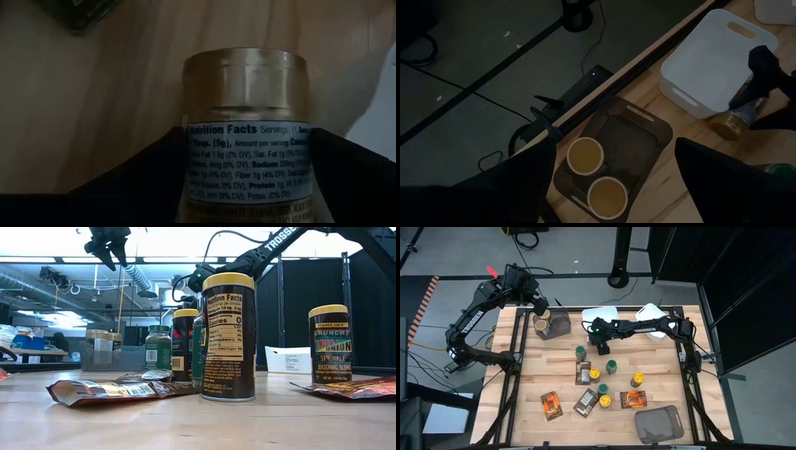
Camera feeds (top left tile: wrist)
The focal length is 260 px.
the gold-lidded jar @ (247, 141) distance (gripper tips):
20 mm
